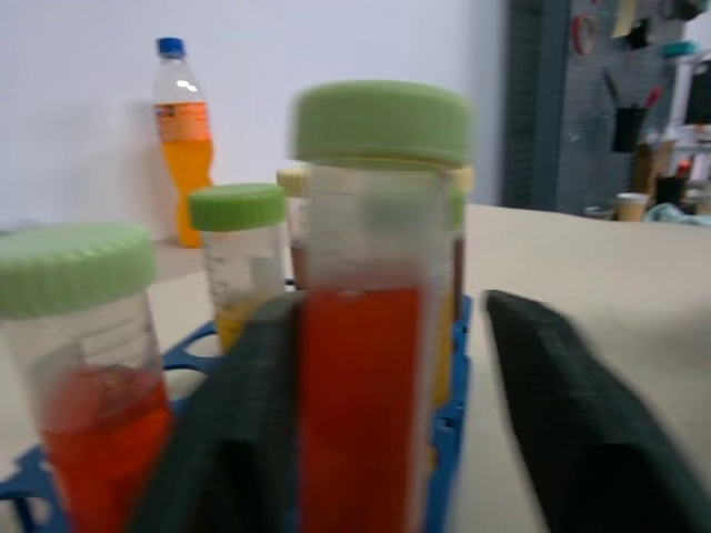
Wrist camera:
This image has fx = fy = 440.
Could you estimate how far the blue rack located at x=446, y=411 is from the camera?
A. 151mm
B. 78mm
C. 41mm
A
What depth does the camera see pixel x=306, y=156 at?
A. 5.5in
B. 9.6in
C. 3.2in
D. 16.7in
C
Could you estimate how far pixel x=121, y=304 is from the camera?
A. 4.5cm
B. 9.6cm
B
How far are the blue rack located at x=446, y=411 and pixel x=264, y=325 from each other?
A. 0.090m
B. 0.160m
A
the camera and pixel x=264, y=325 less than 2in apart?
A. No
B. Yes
A
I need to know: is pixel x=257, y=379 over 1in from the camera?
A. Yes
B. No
A
